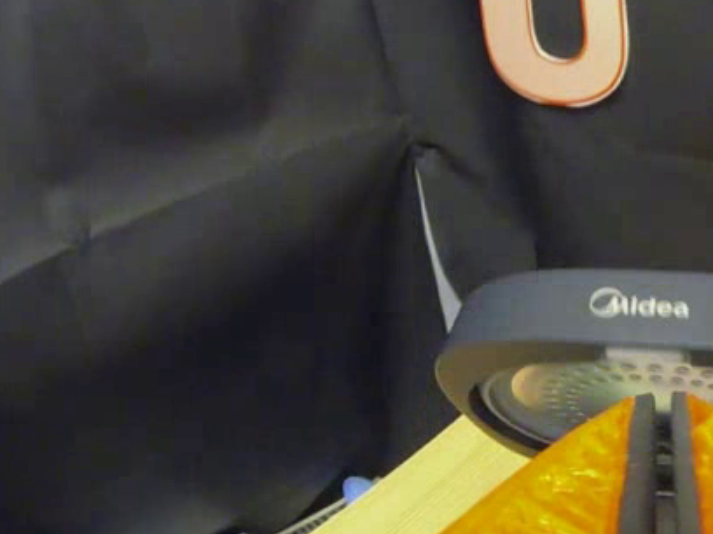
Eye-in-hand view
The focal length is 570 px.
Q: Point <177, 164> — depth, in centimetres? Return JSON.
A: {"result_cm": 83.7}
Q: Give an estimate of the distance between point <469, 68> and point <364, 119>. Report lengths in centimetres. Return JSON.
A: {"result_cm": 23.3}
Q: Tell me the distance from the viewpoint to point <696, 241>. Report lengths in centimetres. Return JSON.
A: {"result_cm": 68.2}
Q: How far from point <427, 70> is point <364, 140>, in centimetres? Return JSON.
A: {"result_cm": 19.8}
Q: Report the depth value at point <469, 68>. Report lengths in centimetres. Return JSON.
A: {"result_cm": 98.4}
Q: Can you tell if point <364, 140> is closer to the camera than point <708, 522>? Return JSON.
A: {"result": false}
Q: What distance separates point <427, 70> from the camera, in centimetres? Return JSON.
A: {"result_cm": 103.3}
